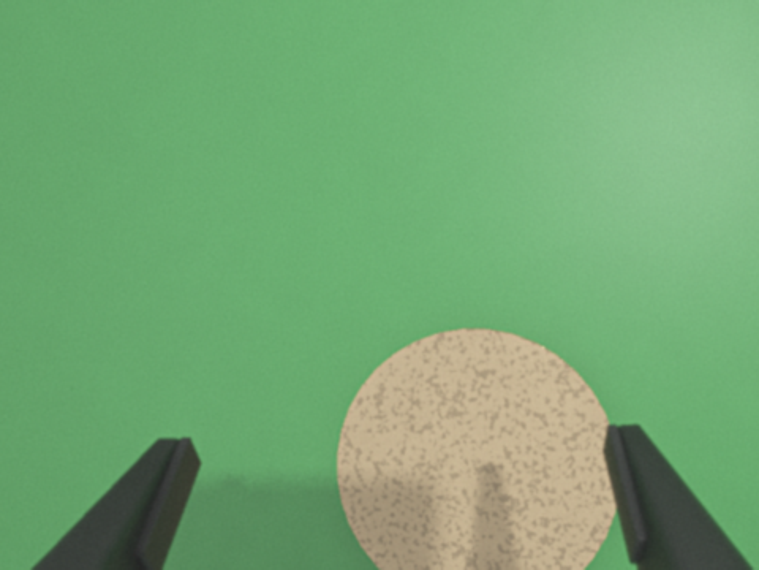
Aligning the TCP with the coaster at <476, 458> requires a shift to the right.
In this image, the spot at <513, 352> sits on the gripper's right.
The left-right offset of the spot at <188, 319> with respect to the end effector is 8 centimetres to the left.
Counting only the direction the gripper points, the coaster is ahead of the jaw tips by 6 centimetres.
With respect to the gripper tips, the lateral displacement of the spot at <119, 92> is 11 centimetres to the left.
